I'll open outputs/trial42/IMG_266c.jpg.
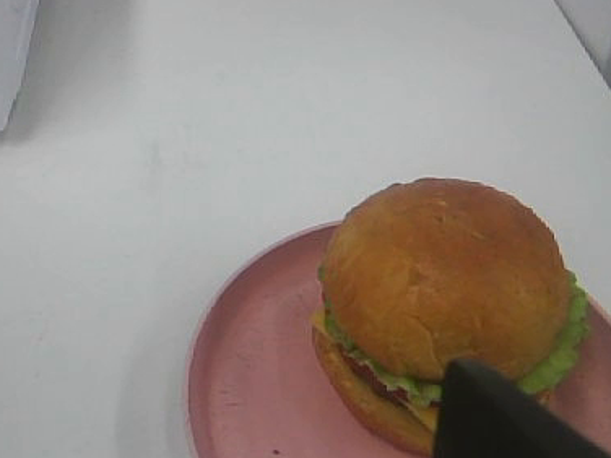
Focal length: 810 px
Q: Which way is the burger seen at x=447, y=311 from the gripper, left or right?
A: right
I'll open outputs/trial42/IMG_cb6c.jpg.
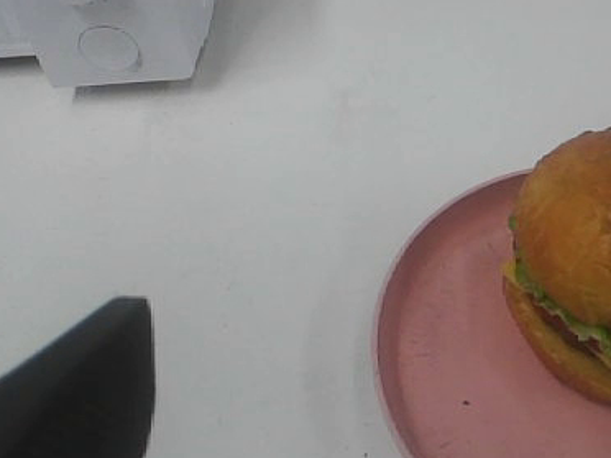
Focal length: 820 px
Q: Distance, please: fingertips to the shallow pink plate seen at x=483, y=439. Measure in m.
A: 0.263
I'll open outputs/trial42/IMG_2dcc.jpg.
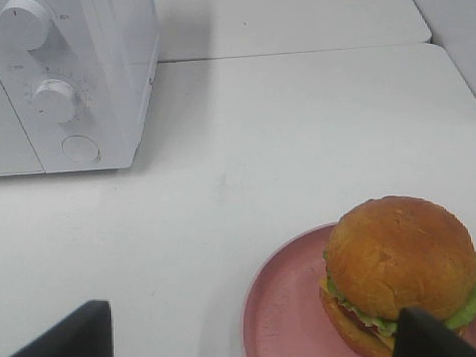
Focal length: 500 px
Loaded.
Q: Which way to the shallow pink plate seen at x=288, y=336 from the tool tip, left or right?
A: right
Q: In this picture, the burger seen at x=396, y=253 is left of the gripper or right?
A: right
